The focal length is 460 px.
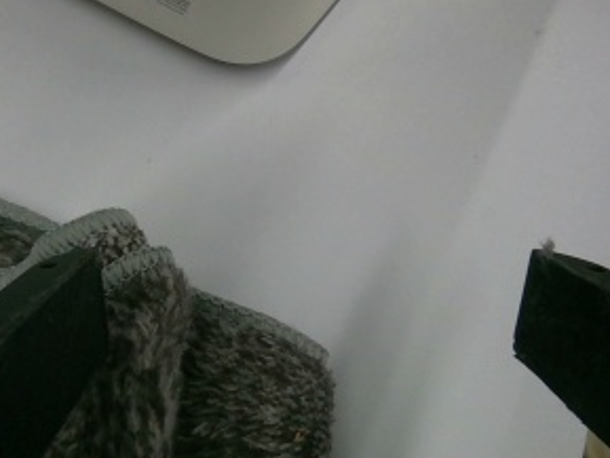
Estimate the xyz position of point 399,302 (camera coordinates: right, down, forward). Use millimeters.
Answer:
(34, 27, 168)

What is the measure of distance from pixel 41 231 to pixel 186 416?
0.072 meters

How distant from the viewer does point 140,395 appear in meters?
0.089

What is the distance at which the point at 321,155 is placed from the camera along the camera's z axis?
0.625 ft

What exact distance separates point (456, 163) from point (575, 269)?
120mm

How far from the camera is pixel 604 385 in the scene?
7.9 centimetres

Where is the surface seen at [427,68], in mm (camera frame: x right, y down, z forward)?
(57, -75, 221)

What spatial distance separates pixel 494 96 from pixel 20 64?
0.695 ft

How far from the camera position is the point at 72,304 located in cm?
7.6

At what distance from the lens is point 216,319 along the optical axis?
125 mm

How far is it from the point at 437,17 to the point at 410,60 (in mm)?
35

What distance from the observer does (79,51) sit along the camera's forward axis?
0.637 ft

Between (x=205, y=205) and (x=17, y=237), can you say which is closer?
(x=17, y=237)

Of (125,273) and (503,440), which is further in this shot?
(503,440)

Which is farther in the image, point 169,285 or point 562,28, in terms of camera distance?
point 562,28

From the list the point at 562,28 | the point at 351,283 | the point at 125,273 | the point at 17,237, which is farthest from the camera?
the point at 562,28

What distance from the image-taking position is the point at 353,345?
0.522ft

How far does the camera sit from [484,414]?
6.15 inches

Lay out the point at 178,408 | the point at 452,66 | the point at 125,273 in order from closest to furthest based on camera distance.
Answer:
the point at 125,273
the point at 178,408
the point at 452,66

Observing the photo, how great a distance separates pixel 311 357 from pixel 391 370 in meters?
0.039

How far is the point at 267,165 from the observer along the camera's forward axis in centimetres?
18.5

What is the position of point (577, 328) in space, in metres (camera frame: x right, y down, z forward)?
(0.048, 0.018, 0.084)

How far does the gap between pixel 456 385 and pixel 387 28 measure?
167mm
